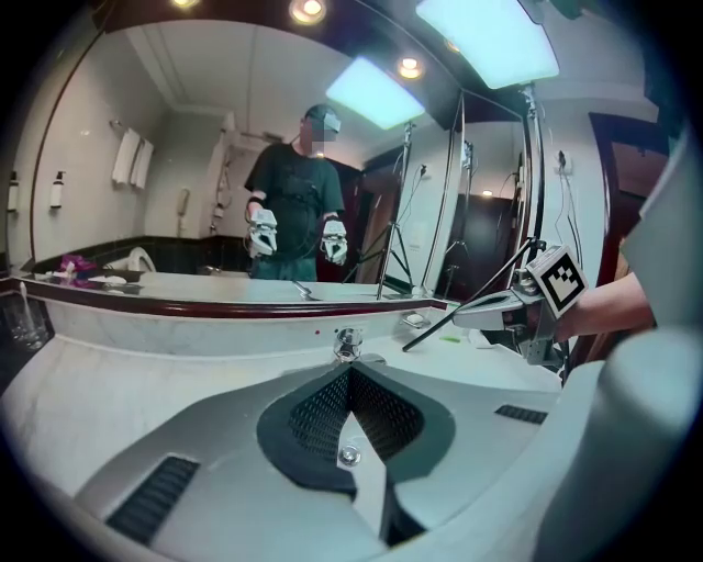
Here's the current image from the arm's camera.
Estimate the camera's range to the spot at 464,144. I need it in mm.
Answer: About 662 mm
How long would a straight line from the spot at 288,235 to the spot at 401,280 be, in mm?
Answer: About 758 mm
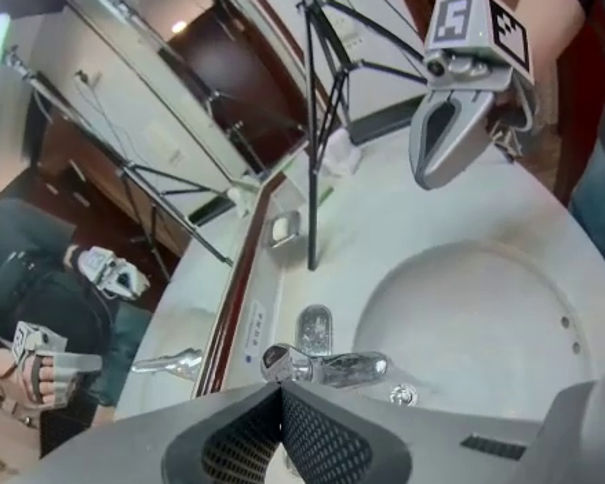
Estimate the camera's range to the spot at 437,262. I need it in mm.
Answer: About 335 mm
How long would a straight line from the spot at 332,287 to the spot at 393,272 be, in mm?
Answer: About 113 mm
